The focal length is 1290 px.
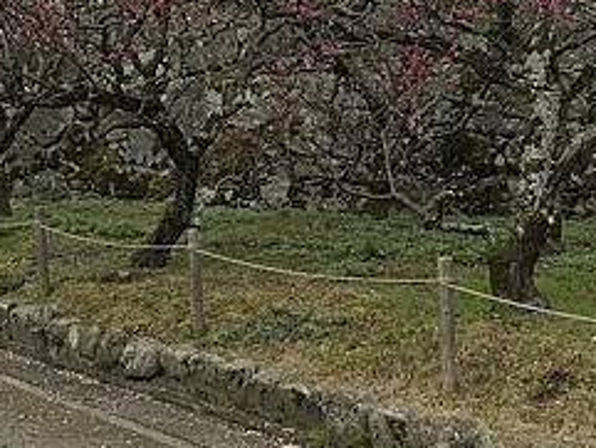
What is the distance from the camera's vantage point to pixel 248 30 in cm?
1131

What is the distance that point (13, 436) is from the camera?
755cm

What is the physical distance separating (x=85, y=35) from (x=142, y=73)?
24.8 inches

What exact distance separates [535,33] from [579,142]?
1.07 meters

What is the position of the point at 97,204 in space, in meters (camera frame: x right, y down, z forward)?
(-2.54, -0.25, 16.29)

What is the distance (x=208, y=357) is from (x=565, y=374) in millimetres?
2382

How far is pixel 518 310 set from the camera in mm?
8422

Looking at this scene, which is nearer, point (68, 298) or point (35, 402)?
point (35, 402)

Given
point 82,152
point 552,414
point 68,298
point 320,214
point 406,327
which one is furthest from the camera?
point 82,152

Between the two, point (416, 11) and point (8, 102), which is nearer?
point (416, 11)

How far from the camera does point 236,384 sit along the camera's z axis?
8.03 metres

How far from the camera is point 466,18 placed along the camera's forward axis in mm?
9488

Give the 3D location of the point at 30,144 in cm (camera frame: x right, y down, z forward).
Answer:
(-377, -111, 1804)

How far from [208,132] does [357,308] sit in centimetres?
267

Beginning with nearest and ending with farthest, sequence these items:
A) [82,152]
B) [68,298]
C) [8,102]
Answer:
1. [68,298]
2. [8,102]
3. [82,152]

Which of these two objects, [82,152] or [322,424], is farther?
[82,152]

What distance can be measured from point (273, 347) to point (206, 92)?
22.4ft

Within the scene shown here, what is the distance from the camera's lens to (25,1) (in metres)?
11.1

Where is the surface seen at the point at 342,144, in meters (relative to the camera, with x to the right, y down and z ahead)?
(0.44, -0.79, 12.80)

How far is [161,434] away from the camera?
7.60 meters

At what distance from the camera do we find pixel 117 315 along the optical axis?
962 centimetres

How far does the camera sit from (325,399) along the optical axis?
7365 millimetres

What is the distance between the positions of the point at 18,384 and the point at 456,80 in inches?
217
